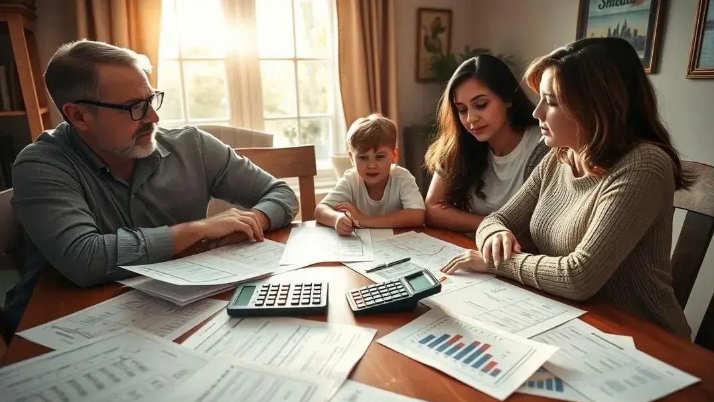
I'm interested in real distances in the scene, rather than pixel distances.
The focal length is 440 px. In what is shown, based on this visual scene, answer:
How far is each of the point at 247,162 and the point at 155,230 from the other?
0.52 metres

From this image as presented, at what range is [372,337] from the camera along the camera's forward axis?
2.42 ft

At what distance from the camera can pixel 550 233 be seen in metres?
1.10

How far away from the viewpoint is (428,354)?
2.25 feet

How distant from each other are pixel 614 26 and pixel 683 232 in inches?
63.3

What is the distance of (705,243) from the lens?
1.02m

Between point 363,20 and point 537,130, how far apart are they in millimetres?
1771

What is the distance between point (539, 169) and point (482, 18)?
248 cm

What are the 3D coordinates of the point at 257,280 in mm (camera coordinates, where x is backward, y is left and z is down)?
(-978, 222, 177)

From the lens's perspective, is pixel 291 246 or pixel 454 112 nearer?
pixel 291 246

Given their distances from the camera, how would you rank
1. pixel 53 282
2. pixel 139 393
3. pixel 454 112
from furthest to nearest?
pixel 454 112, pixel 53 282, pixel 139 393

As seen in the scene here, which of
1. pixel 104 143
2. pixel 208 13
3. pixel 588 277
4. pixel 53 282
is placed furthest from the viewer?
pixel 208 13

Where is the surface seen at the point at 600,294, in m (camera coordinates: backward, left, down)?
(-1.02, -0.57, 0.22)

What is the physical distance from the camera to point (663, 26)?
200cm

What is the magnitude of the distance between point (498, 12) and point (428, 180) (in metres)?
1.33

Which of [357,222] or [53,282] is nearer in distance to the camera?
[53,282]

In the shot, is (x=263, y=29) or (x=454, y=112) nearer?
(x=454, y=112)

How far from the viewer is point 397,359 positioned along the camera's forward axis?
679mm

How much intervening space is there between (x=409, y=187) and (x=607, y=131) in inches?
28.5

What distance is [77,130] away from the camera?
50.5 inches

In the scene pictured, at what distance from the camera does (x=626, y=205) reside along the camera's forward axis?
34.7 inches

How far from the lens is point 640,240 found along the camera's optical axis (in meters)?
0.94

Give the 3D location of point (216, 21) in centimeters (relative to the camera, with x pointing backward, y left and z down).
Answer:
(-288, 92, -117)
